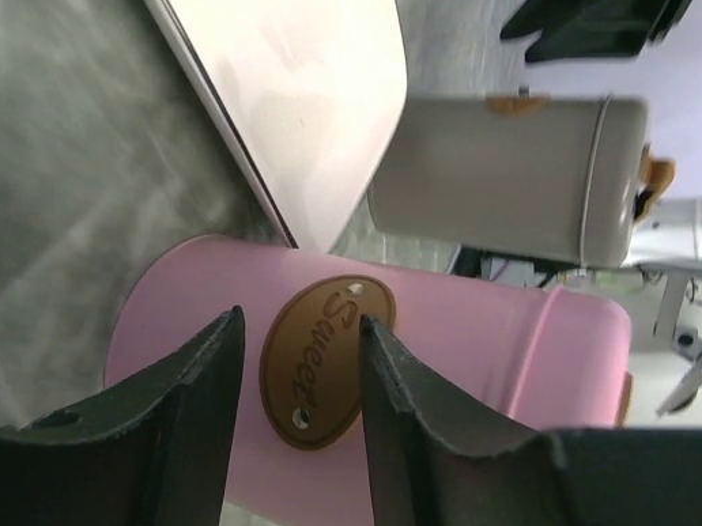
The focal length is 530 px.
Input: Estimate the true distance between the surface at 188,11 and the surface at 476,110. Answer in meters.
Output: 0.229 m
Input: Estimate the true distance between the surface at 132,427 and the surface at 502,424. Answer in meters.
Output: 0.051 m
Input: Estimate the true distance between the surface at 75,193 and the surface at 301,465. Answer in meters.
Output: 0.113 m
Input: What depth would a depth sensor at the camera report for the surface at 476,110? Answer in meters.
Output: 0.349 m
